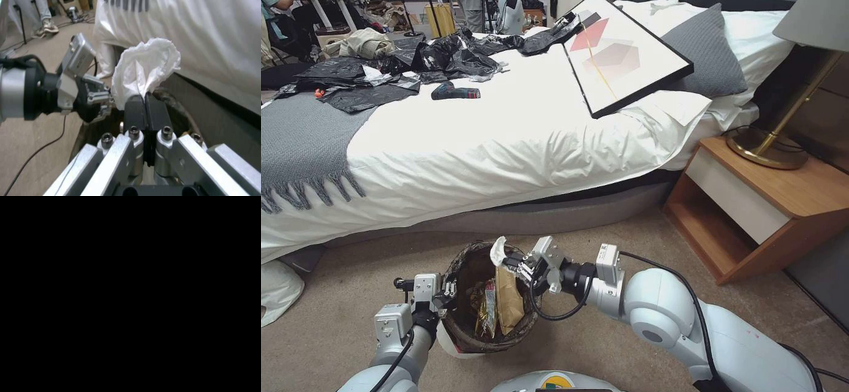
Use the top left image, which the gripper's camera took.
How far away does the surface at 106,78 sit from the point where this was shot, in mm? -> It's roughly 1031 mm from the lens.
